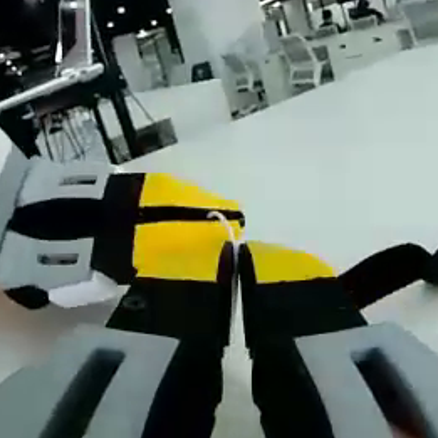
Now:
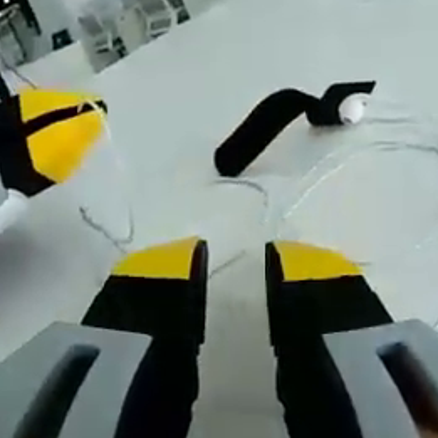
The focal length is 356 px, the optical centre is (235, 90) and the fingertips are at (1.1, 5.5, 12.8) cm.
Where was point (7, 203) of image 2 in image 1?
[88, 284]
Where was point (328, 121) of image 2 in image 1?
out of view
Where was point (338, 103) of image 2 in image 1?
out of view
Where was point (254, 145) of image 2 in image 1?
[363, 294]
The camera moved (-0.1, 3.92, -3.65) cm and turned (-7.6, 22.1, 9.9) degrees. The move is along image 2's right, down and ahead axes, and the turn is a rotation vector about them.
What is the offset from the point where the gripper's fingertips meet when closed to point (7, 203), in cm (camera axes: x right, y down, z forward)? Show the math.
In image 1: (88, 284)
Lens distortion: too large to triangulate
Estimated depth ≈ 15.4 cm
Right of the camera ≈ -12.2 cm
Down from the camera ≈ 6.1 cm
Offset = (right, down, depth) − fingertips = (-12.2, 6.1, 15.4) − (1.1, 5.5, 12.8) = (-13.3, 0.6, 2.6) cm
Between the fingers? no
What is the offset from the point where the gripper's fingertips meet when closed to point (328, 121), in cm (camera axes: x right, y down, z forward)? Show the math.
In image 1: out of view, so can't triangulate
Estimated depth ≈ 20.2 cm
Right of the camera = (x − centre x) × depth ÷ focal length = (328 − 235) × 20.2 ÷ 356 = 5.3 cm
Down from the camera = (y − centre y) × depth ÷ focal length = (121 − 90) × 20.2 ÷ 356 = 1.8 cm
Offset = (right, down, depth) − fingertips = (5.3, 1.8, 20.2) − (1.1, 5.5, 12.8) = (4.2, -3.7, 7.4) cm
Between the fingers? no
